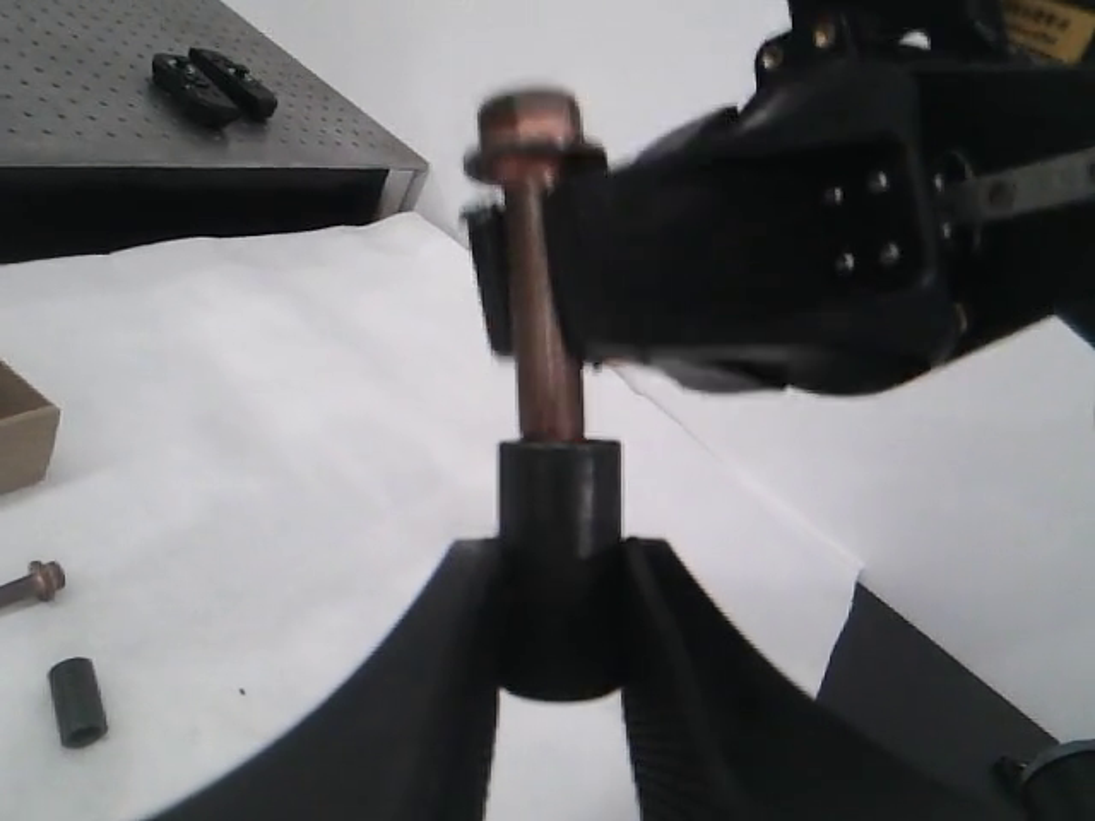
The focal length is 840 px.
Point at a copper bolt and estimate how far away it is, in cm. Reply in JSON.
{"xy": [538, 118], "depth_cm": 12.1}
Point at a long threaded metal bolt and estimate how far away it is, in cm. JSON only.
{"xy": [43, 580], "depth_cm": 40.3}
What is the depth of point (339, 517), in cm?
54.3
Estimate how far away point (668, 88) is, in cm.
79.6
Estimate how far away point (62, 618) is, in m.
0.41
